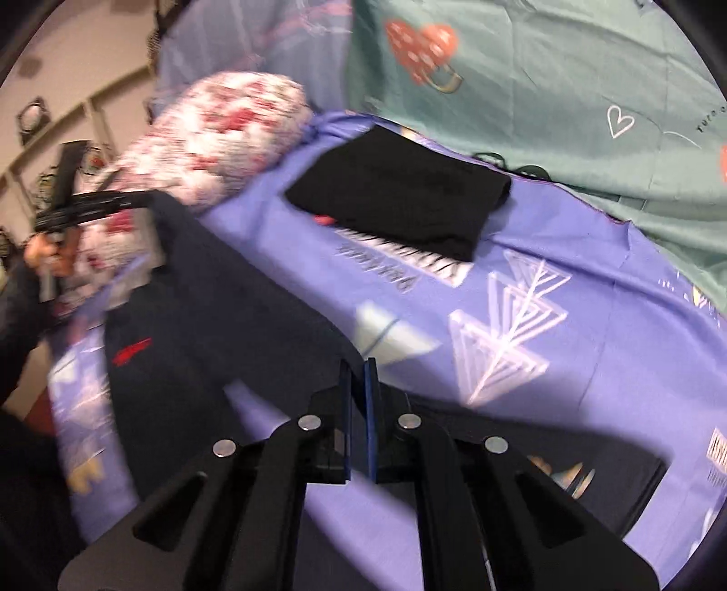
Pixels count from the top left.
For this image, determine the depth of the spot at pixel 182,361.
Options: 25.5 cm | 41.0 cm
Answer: 25.5 cm
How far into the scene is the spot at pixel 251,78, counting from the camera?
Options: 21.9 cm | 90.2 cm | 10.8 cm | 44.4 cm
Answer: 44.4 cm
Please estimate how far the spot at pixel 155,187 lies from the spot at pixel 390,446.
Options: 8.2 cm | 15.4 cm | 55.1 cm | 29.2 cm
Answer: 55.1 cm
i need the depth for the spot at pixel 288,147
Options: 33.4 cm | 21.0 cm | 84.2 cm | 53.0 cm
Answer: 53.0 cm
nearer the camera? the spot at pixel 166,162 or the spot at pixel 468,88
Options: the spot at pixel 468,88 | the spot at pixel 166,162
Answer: the spot at pixel 468,88
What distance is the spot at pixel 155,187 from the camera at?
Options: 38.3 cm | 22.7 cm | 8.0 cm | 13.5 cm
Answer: 38.3 cm
